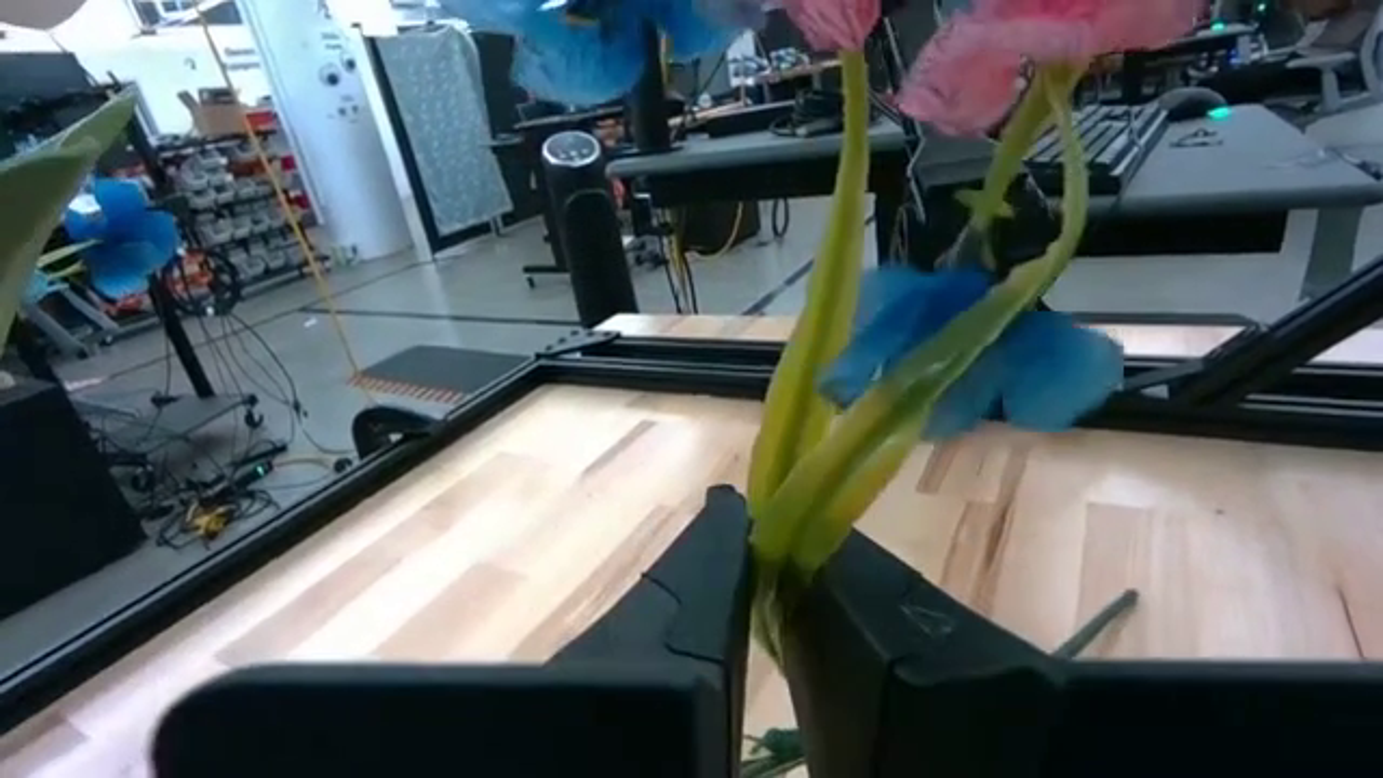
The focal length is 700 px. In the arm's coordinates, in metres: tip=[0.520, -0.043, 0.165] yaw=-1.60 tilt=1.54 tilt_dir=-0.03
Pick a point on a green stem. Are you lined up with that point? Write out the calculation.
Green stem: at (800, 413)
Spot straight below the gripper: below the picture
Offset right in the picture: about 0.006 m
Offset up in the picture: about -0.009 m (measured parallel to the ground, though from here the point appears above the landing spot)
Picture right, in the arm's axes = (cos(yaw), sin(yaw)) = (cos(-1.60), sin(-1.60)) = (-0.029, -1.000)
Picture up, in the arm's axes = (-sin(yaw), cos(yaw)) = (1.000, -0.029)
Move = offset right * picture right + offset up * picture up = 0.006 * (-0.029, -1.000) + (-0.009) * (1.000, -0.029) = (-0.009, -0.006) m
New position = tip + move = (0.520, -0.043) + (-0.009, -0.006) = (0.511, -0.049) m
Distance to move = sqrt((-0.009)^2 + (-0.006)^2) = 0.011 m
Lined up (within 0.02 m)? 0.011 < 0.02, so yes
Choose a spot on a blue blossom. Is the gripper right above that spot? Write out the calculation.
Blue blossom: at (1044, 377)
Spot straight below the gripper: below the picture
Offset right in the picture: about 0.034 m
Offset up in the picture: about -0.018 m (measured parallel to the ground, though from here the point appears above the landing spot)
Picture right, in the arm's axes = (cos(yaw), sin(yaw)) = (cos(-1.60), sin(-1.60)) = (-0.029, -1.000)
Picture up, in the arm's axes = (-sin(yaw), cos(yaw)) = (1.000, -0.029)
Move = offset right * picture right + offset up * picture up = 0.034 * (-0.029, -1.000) + (-0.018) * (1.000, -0.029) = (-0.019, -0.033) m
New position = tip + move = (0.520, -0.043) + (-0.019, -0.033) = (0.501, -0.076) m
Distance to move = sqrt((-0.019)^2 + (-0.033)^2) = 0.038 m
Lined up (within 0.02 m)? 0.038 >= 0.02, so no
